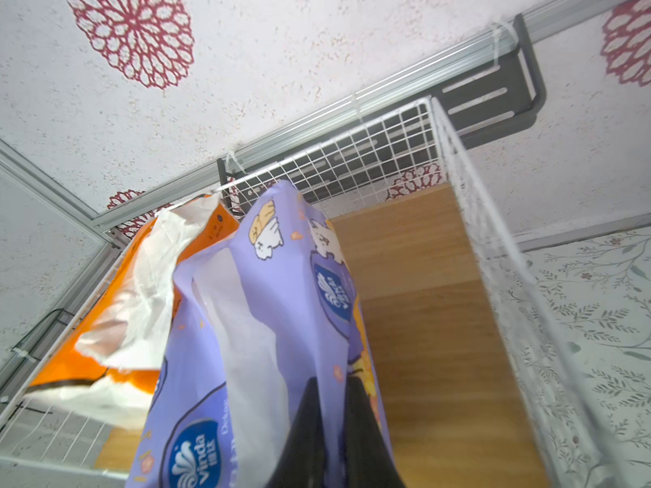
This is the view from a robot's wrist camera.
Seen from the camera, the spot at pixel (x=515, y=71) lies at a depth of 346 millimetres.
Relative to the camera, the spot at pixel (x=103, y=245) sits at a depth of 691 millimetres.
The distance between the lens and the spot at pixel (x=36, y=180) is 590 millimetres.
Measured point to point, the spot at pixel (x=463, y=90) and the spot at pixel (x=103, y=245) are 833 millimetres apart.
Along the camera's viewing axis, the spot at pixel (x=401, y=443) is 132 millimetres out.
